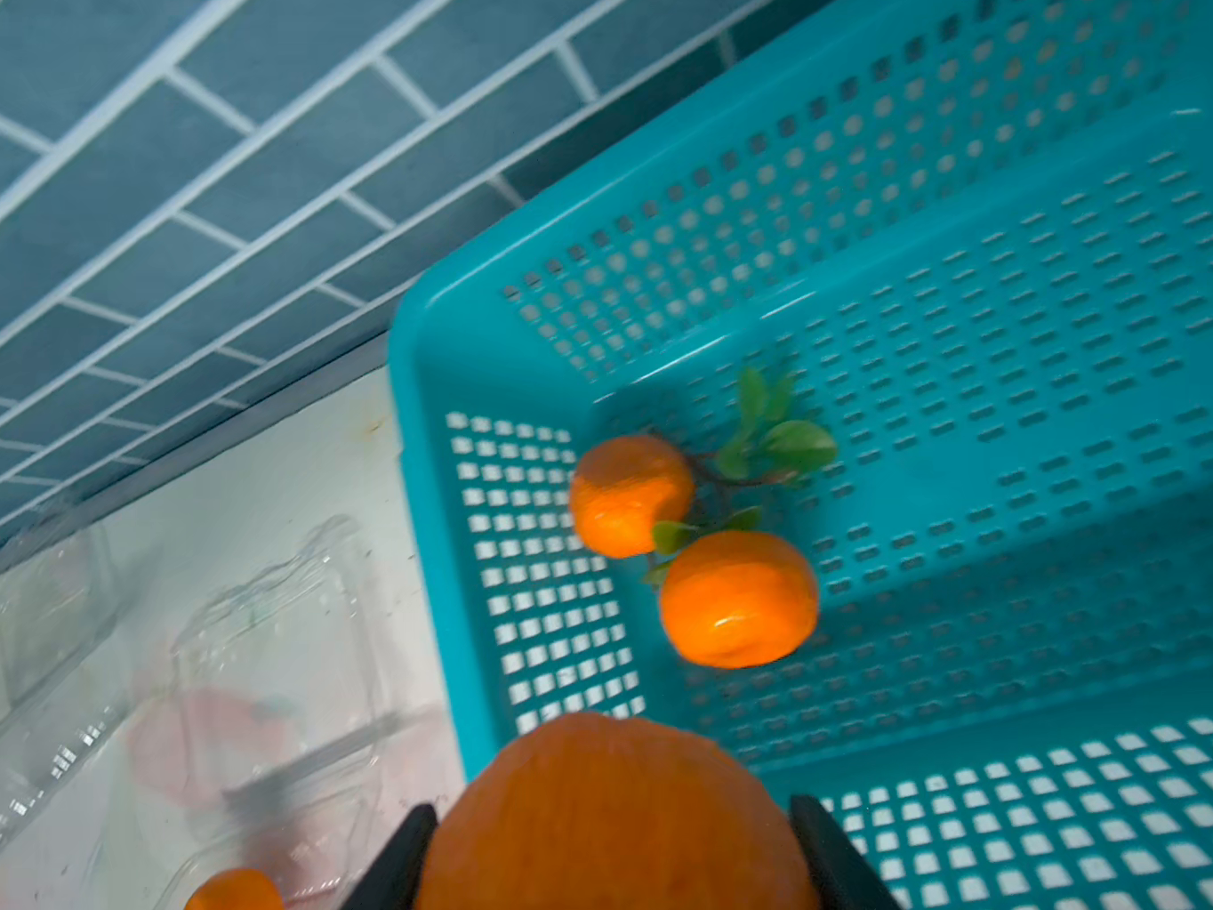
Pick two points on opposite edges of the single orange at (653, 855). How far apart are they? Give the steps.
True size ≈ 4.5 cm
Edge pixels: (428, 855), (804, 855)
Apparent size = 804 - 428 = 376 px
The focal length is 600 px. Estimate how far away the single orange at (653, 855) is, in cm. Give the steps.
Depth = focal length * true size / apparent size = 600 * 4.5 / 376 = 7.2 cm
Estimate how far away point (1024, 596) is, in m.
0.242
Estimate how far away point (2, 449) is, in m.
0.450
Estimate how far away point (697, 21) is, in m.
0.256
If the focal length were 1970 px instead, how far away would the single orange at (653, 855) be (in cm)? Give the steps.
Depth = focal length * true size / apparent size = 1970 * 4.5 / 376 = 23.6 cm
